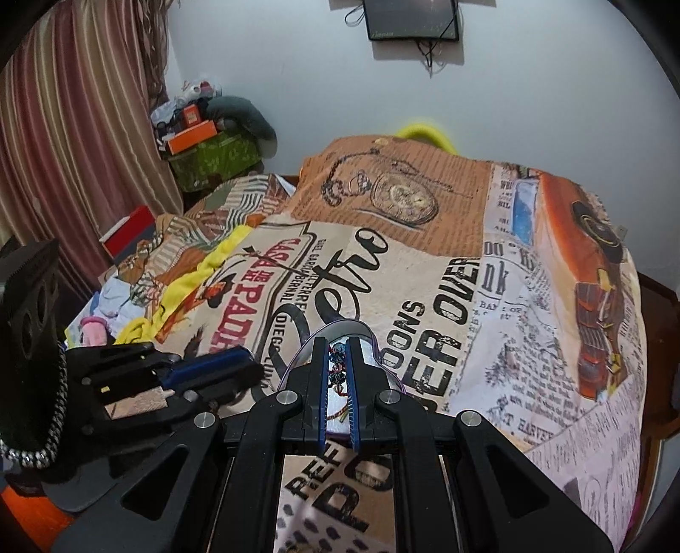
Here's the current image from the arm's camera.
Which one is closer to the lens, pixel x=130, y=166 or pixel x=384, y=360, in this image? pixel x=384, y=360
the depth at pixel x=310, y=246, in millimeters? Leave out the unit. 382
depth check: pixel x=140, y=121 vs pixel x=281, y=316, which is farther pixel x=140, y=121
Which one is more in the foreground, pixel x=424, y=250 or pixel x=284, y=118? pixel x=424, y=250
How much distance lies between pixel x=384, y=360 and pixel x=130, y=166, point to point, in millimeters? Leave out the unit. 1815
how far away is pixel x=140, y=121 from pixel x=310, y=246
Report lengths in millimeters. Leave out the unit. 1705
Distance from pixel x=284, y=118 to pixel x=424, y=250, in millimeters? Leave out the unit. 1380
